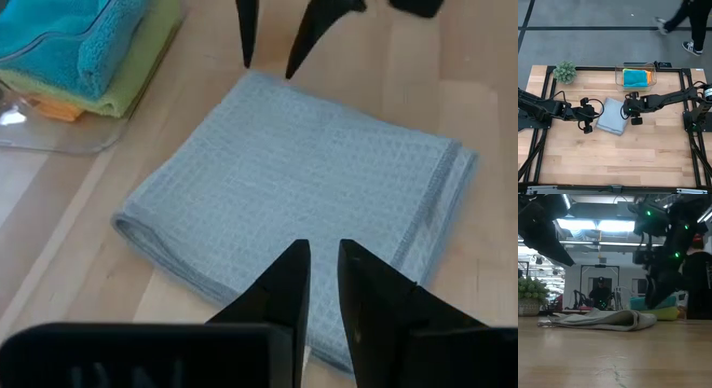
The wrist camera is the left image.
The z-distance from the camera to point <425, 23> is 334 millimetres.
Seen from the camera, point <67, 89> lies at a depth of 317 millimetres.
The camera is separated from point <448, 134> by 265 millimetres.
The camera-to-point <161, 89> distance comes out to 351 millimetres.
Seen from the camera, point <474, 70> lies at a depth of 292 millimetres.
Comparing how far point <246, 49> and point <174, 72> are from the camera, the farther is point <174, 72>.
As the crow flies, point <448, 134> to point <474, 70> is 79 millimetres.
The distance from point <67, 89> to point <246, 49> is 165 millimetres.
